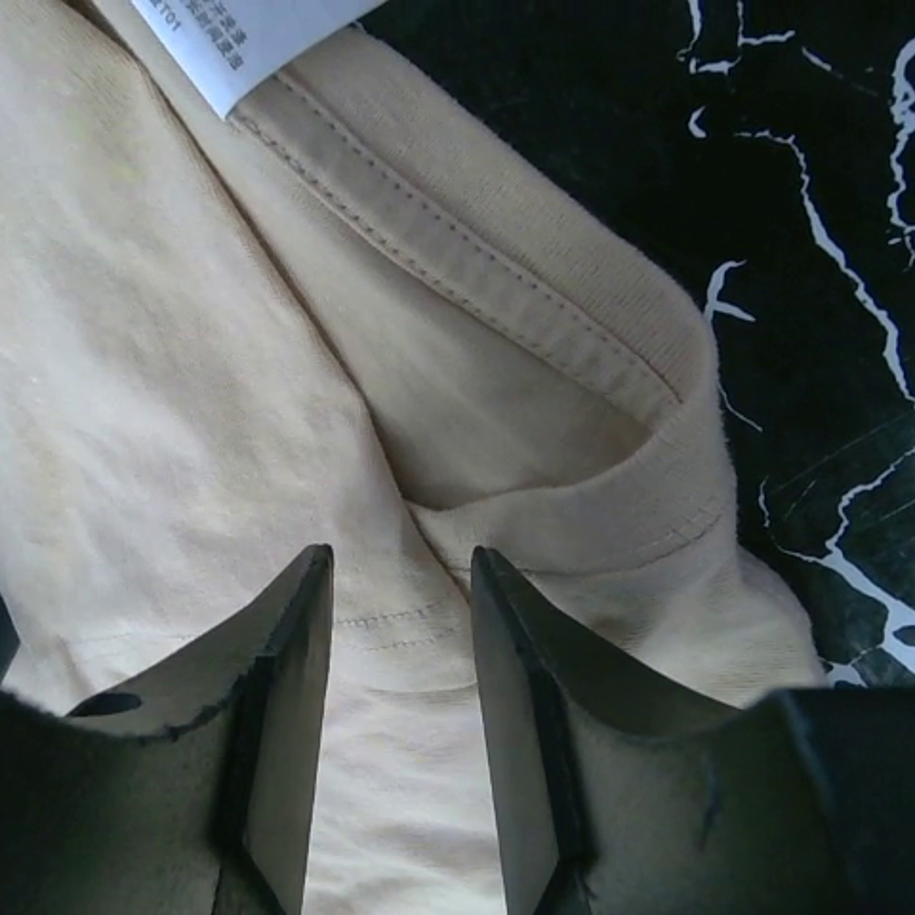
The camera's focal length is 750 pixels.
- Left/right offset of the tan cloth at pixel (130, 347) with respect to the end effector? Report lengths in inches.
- 2.4 inches to the left
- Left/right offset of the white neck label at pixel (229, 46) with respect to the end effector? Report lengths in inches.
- 1.0 inches to the left
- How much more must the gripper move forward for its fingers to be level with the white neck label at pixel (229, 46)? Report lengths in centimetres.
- about 4.4 centimetres
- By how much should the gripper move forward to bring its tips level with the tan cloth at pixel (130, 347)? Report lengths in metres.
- about 0.048 metres
